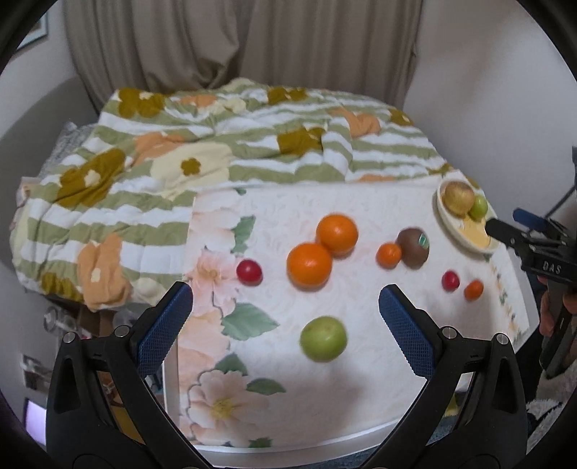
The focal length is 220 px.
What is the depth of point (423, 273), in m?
0.299
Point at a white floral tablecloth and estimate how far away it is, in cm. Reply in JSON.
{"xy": [360, 379], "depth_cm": 20.8}
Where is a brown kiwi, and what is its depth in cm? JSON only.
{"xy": [413, 247], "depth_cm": 28.9}
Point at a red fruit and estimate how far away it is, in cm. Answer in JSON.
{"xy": [249, 271], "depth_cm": 26.8}
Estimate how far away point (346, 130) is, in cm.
80.3
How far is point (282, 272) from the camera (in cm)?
29.3
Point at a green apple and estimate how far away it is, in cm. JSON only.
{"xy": [324, 338], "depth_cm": 20.4}
